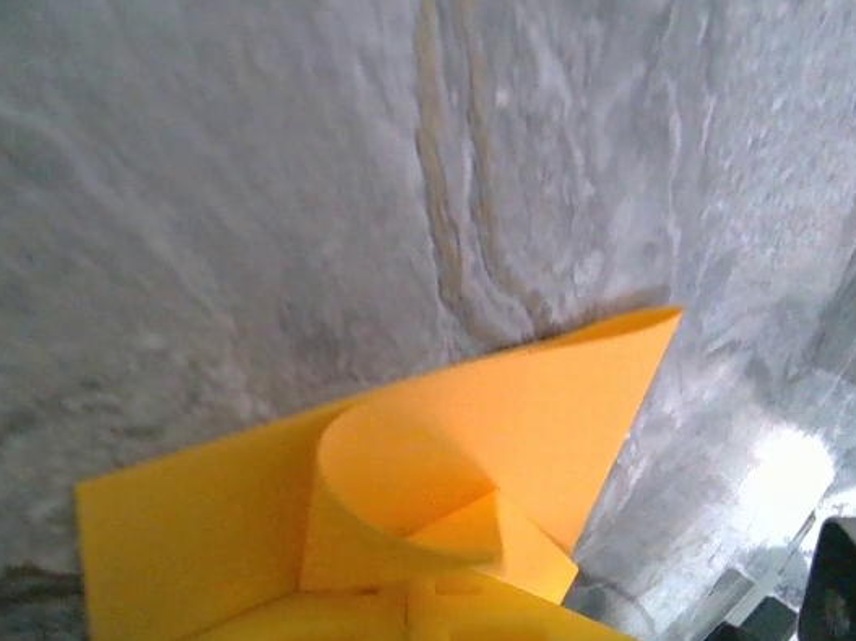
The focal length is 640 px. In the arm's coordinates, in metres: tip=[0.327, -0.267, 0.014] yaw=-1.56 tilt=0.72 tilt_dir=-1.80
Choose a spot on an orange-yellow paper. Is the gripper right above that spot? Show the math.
Orange-yellow paper: pixel (471, 463)
Where the gripper would land: (391, 580)
Error right in the image ≈ 0.013 m
Error up in the image ≈ 0.017 m
Image right, in the arm's axes = (cos(yaw), sin(yaw)) = (cos(-1.56), sin(-1.56)) = (0.011, -1.000)
Image up, in the arm's axes = (-sin(yaw), cos(yaw)) = (1.000, 0.011)
Move = error right · image right + error up · image up = 0.013 · (0.011, -1.000) + 0.017 · (1.000, 0.011) = (0.017, -0.013) m
Target = tip + move = (0.327, -0.267) + (0.017, -0.013) = (0.344, -0.280) m
Distance to move = √(0.017² + (-0.013)²) = 0.021 m
Lined up (within 0.02 m)? 0.021 ≥ 0.02, so no
